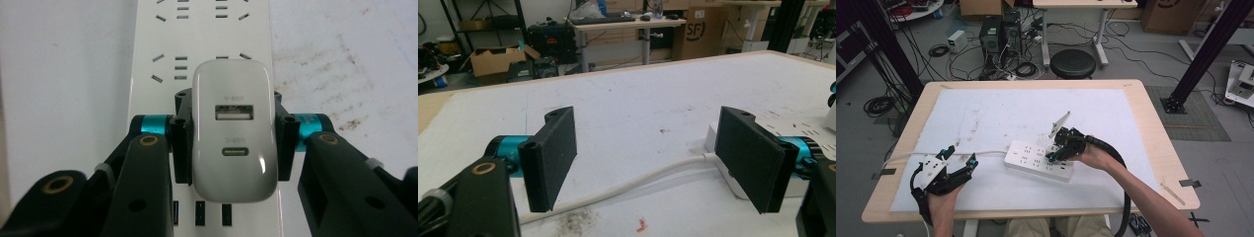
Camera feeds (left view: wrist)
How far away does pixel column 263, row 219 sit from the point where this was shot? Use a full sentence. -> Pixel column 263, row 219 lies at roughly 11.0 cm from the camera.
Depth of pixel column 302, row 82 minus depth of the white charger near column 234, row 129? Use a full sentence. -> The distance from the camera to pixel column 302, row 82 exceeds that to the white charger near column 234, row 129 by 7.0 cm.
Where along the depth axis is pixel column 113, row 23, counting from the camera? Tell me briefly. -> The scene depth at pixel column 113, row 23 is 17.2 cm.
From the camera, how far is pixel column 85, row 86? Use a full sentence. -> In camera coordinates, pixel column 85, row 86 has a depth of 16.1 cm.
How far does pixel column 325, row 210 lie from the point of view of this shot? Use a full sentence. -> From the lens, pixel column 325, row 210 is about 6.2 cm away.
